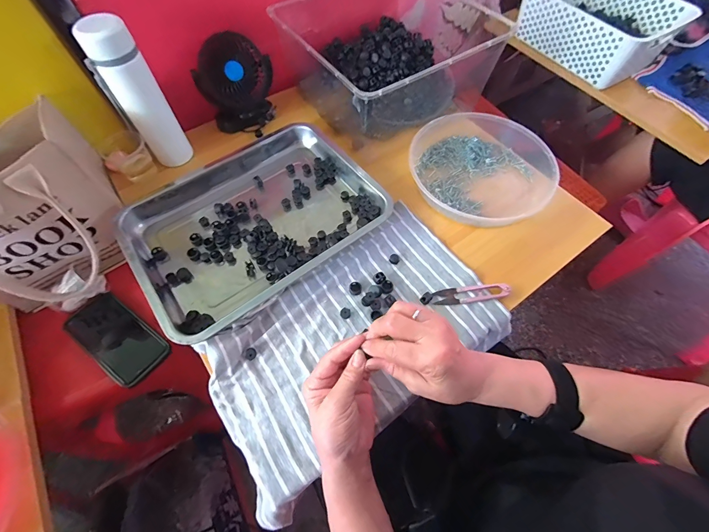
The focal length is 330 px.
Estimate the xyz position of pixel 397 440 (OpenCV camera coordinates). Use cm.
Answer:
(6.8, 27.7, 52.4)

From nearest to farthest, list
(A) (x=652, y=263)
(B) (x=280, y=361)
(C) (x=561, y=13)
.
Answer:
(B) (x=280, y=361)
(C) (x=561, y=13)
(A) (x=652, y=263)

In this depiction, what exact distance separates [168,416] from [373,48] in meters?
1.005

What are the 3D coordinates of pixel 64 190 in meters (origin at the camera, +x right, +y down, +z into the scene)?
(-0.388, -0.101, 0.442)

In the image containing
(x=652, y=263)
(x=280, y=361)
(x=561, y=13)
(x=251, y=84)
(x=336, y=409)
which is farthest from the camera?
(x=652, y=263)

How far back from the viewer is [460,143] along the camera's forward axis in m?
0.572

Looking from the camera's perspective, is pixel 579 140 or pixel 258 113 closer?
pixel 258 113

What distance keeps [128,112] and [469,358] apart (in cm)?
57.0

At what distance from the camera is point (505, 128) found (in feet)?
1.882

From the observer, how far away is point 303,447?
0.369 meters

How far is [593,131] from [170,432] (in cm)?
154.2

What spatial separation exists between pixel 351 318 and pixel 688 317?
1.166 meters

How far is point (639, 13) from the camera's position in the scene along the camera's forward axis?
2.410 feet

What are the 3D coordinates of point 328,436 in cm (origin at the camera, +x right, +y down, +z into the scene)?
(-2.5, 16.7, 32.5)

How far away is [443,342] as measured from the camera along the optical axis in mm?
316

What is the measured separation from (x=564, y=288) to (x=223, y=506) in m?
1.063

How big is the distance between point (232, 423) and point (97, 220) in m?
0.372

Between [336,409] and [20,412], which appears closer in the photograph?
[336,409]

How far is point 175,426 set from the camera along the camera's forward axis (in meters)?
0.842

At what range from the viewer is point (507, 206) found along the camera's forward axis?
0.518 meters

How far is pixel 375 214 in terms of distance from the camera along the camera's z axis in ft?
1.637

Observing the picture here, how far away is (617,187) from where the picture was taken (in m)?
1.136

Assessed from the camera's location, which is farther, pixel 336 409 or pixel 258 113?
pixel 258 113
